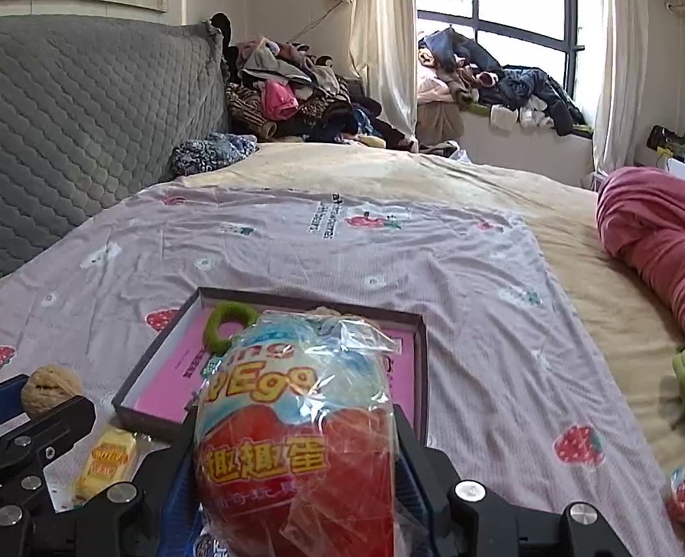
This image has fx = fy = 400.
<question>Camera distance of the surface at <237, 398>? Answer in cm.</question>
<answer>That's 8.0 cm.</answer>
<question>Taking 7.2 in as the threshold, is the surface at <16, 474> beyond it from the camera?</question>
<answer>No</answer>
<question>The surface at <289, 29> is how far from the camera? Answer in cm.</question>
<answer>Roughly 232.4 cm.</answer>
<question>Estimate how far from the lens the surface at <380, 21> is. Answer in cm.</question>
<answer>216.7 cm, roughly.</answer>
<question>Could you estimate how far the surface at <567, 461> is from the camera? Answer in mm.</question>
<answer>Somewhere near 330 mm.</answer>
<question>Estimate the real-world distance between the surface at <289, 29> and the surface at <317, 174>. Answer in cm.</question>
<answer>Roughly 176.8 cm.</answer>
